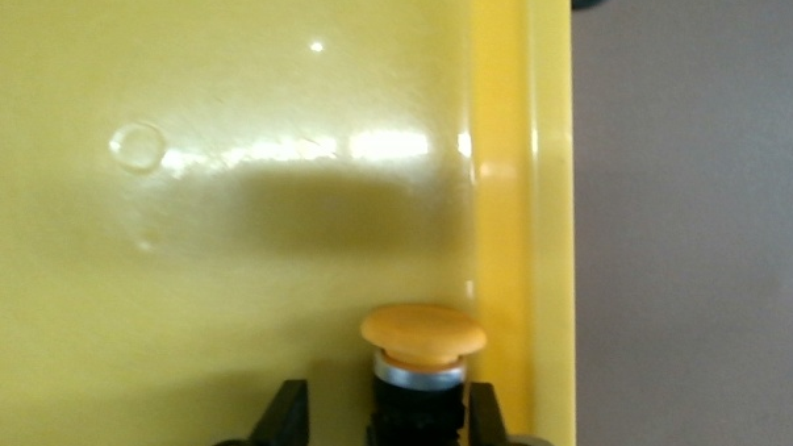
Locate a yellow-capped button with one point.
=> column 418, row 362
